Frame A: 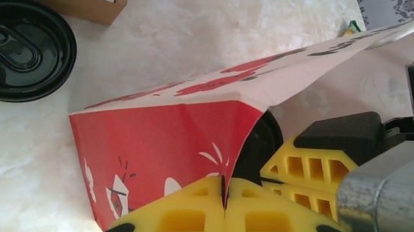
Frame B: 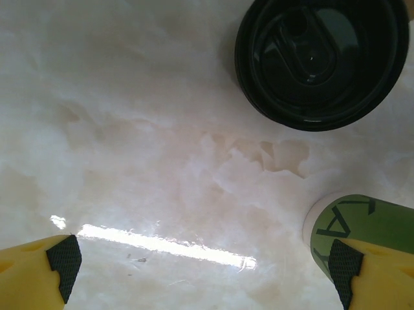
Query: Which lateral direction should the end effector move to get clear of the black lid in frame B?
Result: left
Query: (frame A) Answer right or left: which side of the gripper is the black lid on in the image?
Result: left
